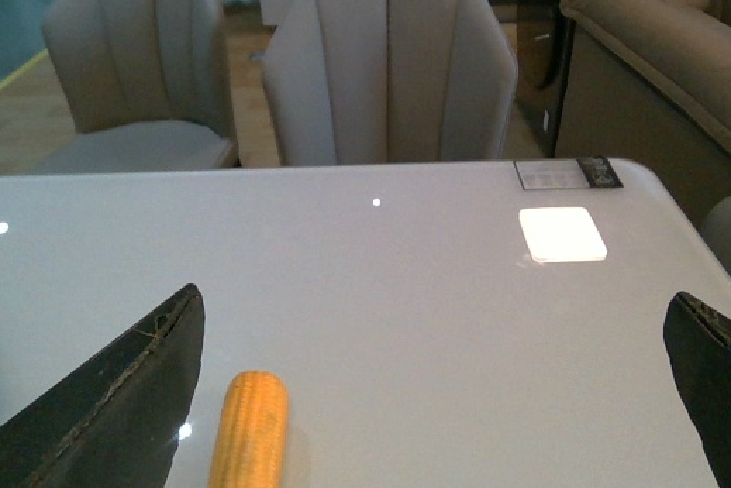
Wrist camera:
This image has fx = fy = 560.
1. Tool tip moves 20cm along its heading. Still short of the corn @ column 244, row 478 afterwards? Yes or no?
No
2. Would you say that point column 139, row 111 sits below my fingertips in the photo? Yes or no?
No.
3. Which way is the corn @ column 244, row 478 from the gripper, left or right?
That's left.
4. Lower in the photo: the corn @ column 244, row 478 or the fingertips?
The corn @ column 244, row 478 is lower in the photo.
